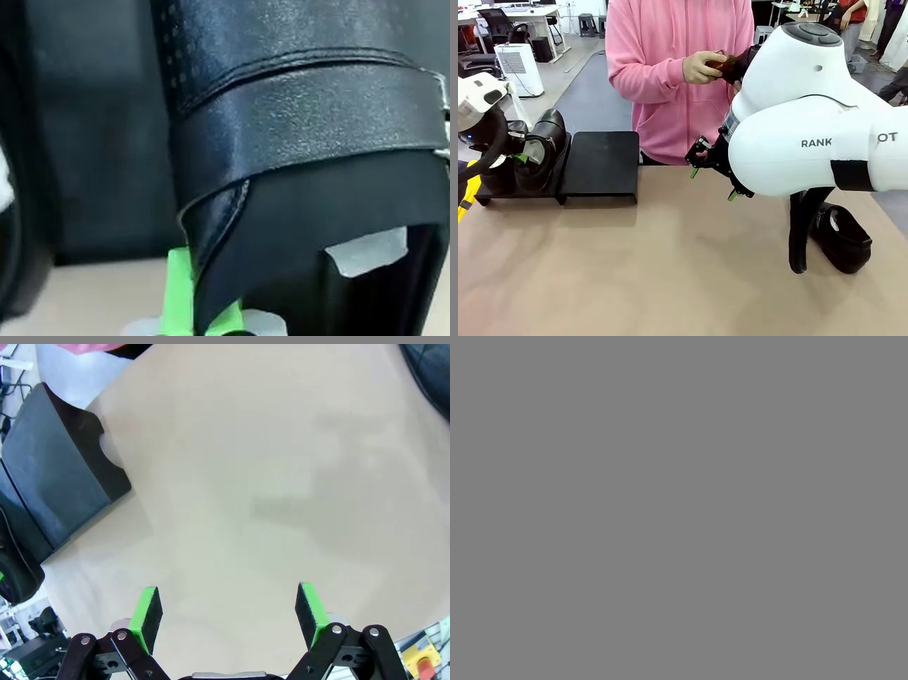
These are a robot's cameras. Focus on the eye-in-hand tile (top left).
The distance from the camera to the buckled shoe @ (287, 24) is 11.4 cm.
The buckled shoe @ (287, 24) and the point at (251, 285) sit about 5.7 cm from each other.
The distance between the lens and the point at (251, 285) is 11.1 cm.
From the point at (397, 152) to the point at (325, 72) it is 2.3 cm.
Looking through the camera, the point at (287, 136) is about 10.8 cm away.
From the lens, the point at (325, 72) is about 11.0 cm away.
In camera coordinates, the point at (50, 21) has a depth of 24.2 cm.
